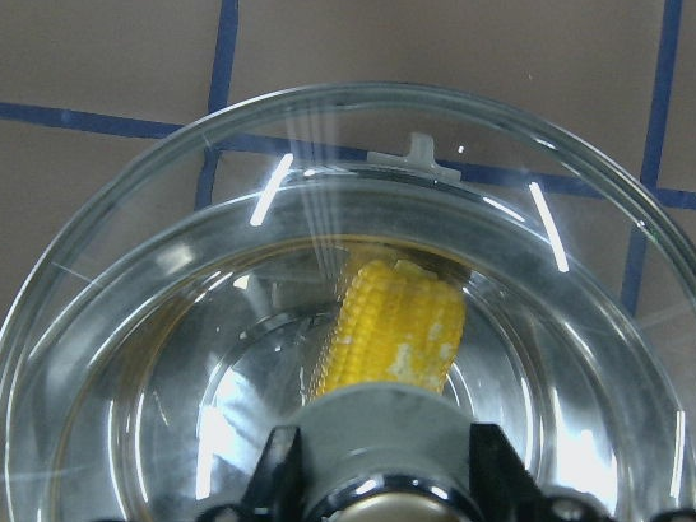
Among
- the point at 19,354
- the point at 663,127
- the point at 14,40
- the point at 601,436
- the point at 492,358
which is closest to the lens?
the point at 19,354

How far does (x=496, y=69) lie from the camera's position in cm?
32.1

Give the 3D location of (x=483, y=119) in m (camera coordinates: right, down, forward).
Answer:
(0.044, -0.046, 0.193)

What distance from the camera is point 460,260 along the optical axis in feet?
0.738

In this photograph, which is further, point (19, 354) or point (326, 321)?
point (326, 321)

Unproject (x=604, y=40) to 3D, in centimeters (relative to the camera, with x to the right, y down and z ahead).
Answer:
(14.1, -12.1, 32.3)

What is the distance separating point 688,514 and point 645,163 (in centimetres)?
26.7

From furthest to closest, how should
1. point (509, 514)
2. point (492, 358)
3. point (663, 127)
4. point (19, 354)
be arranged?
point (663, 127)
point (492, 358)
point (19, 354)
point (509, 514)

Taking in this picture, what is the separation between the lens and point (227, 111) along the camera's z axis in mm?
186

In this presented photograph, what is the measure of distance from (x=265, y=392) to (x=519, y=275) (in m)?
0.140

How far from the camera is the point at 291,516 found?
0.132 metres

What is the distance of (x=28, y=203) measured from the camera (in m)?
0.312

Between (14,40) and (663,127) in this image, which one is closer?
(14,40)

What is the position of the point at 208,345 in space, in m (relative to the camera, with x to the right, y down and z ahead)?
(-0.065, 0.040, 0.278)

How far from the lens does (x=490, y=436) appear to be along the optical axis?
14.7 cm

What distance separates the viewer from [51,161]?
0.311 metres

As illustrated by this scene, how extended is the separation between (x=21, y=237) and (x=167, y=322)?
0.127m

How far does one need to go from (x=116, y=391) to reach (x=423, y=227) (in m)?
0.132

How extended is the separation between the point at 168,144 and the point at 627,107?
258 millimetres

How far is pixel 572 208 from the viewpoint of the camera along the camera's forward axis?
0.329m

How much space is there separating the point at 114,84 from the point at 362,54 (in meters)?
0.133

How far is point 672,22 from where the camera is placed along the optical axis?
0.324 meters
